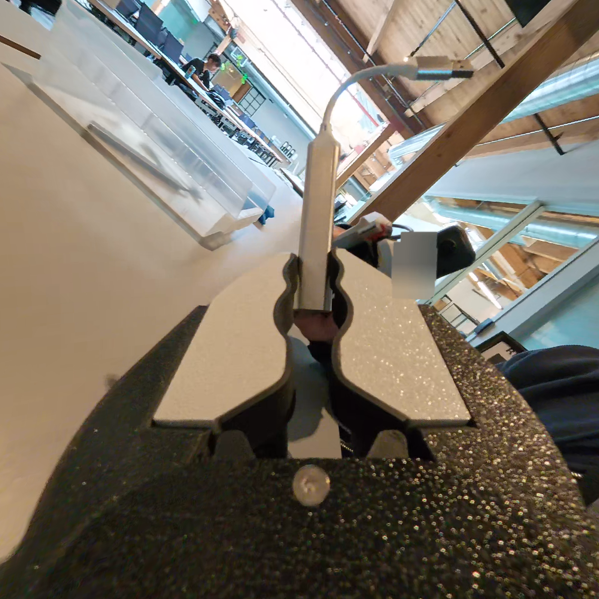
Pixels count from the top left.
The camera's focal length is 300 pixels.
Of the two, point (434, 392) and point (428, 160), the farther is point (428, 160).
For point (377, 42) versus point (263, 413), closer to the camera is point (263, 413).
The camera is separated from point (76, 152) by 32.0 cm.
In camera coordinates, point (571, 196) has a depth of 242.1 cm.
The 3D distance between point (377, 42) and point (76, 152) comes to 600.6 cm.
